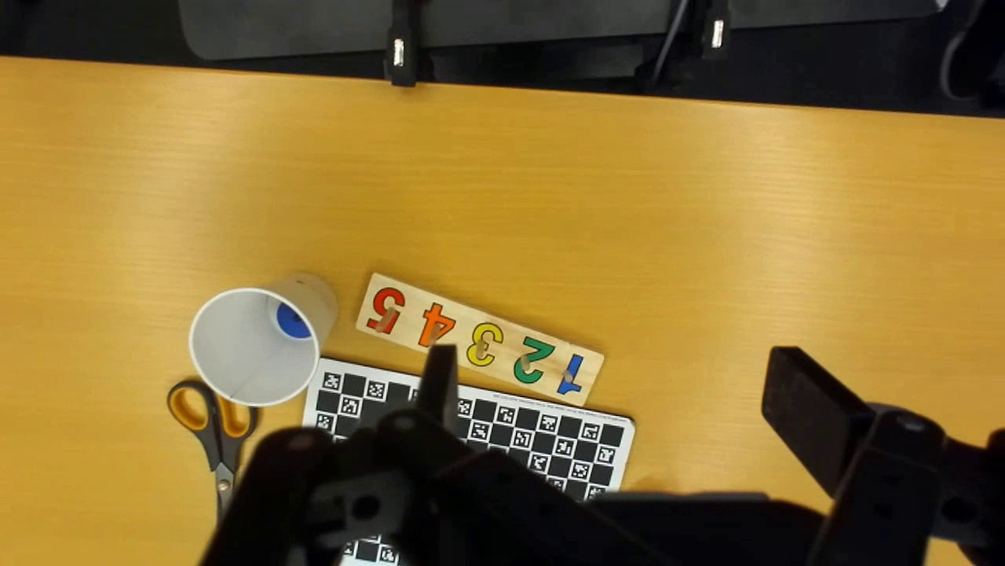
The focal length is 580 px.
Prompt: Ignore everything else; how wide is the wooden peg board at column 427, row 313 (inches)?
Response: The width of the wooden peg board at column 427, row 313 is 2.0 inches.

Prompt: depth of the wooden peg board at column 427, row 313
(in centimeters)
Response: Seen from the camera, the wooden peg board at column 427, row 313 lies at a depth of 49.6 centimeters.

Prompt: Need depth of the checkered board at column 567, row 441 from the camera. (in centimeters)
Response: Measured from the camera, the checkered board at column 567, row 441 is 52.9 centimeters away.

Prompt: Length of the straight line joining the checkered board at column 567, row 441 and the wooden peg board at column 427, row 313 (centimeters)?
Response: As the crow flies, the checkered board at column 567, row 441 to the wooden peg board at column 427, row 313 is 17.5 centimeters.

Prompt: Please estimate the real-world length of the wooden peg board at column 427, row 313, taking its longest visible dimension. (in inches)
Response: The physical length of the wooden peg board at column 427, row 313 comes to roughly 8.4 inches.

